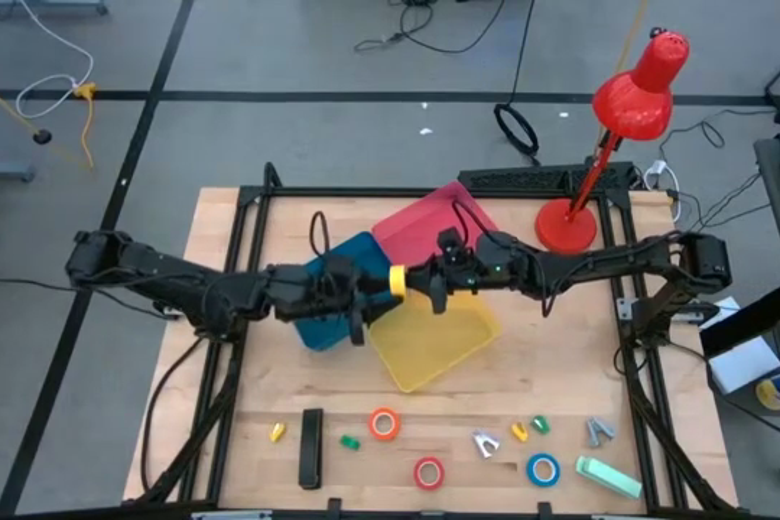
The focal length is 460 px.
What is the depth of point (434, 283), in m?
0.725
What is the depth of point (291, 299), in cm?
68.7
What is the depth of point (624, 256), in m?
0.696
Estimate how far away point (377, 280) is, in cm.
80.8
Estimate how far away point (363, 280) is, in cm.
80.7
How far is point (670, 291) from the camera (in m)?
0.789
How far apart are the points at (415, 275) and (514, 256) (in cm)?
18.4
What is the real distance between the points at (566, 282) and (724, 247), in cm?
23.0
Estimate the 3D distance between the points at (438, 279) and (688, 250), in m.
0.386
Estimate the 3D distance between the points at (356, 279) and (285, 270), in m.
0.147
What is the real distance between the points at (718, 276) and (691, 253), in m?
0.052
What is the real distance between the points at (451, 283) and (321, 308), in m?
0.222
